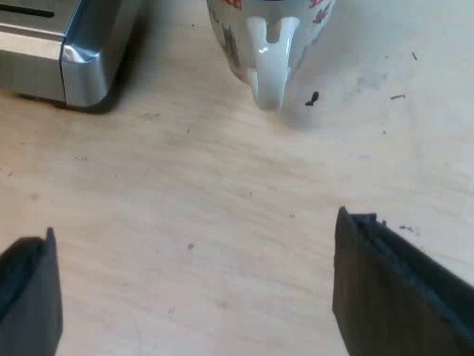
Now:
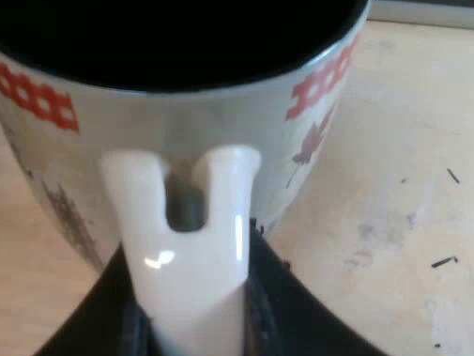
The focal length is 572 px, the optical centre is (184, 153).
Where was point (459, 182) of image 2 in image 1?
[416, 59]
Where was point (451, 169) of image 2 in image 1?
[414, 52]
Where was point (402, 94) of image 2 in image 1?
[397, 10]
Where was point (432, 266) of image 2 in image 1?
[390, 98]
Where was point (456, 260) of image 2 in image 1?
[404, 97]
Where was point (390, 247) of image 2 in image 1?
[371, 89]
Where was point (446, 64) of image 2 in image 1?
out of view
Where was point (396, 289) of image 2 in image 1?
[370, 108]
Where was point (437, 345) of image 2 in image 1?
[384, 132]
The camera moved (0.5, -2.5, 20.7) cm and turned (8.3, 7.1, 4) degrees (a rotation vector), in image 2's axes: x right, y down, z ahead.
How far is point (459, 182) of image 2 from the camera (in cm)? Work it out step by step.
In image 1: (416, 59)
Lens distortion: small
Without the rotation = (416, 59) rotated by (-8.3, -7.1, -4) degrees = (330, 132)
Disparity in x = 330 - 459 = -129 px
Pixels from centre = 330 - 184 = 146 px
Depth = (focal length * move right - pixels from centre * move ahead) / disparity = (572 * 0.5 - 146 * 20.7) / (-129) = (286 - 3022.2) / (-129) = -2736.2 / (-129) = 21.2 cm
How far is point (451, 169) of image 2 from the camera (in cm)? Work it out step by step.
In image 1: (414, 52)
Lens distortion: small
Without the rotation = (414, 52) rotated by (-8.3, -7.1, -4) degrees = (328, 126)
Disparity in x = 328 - 451 = -123 px
Pixels from centre = 328 - 184 = 144 px
Depth = (focal length * move right - pixels from centre * move ahead) / disparity = (572 * 0.5 - 144 * 20.7) / (-123) = (286 - 2980.8) / (-123) = -2694.8 / (-123) = 21.9 cm
